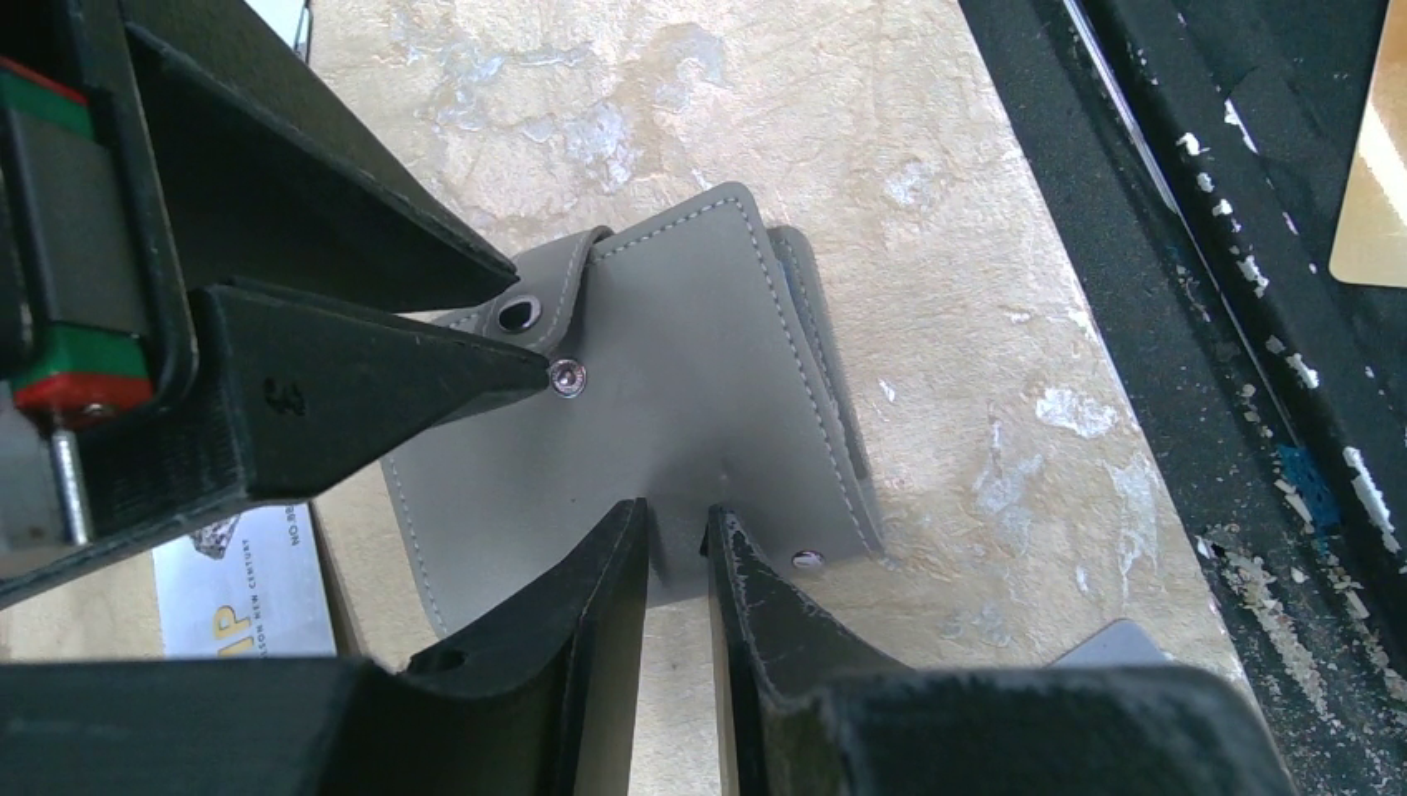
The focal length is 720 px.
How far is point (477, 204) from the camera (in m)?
0.190
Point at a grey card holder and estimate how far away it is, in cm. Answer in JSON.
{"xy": [705, 422], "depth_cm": 15.0}
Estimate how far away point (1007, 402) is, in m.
0.144
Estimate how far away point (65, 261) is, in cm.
5.8
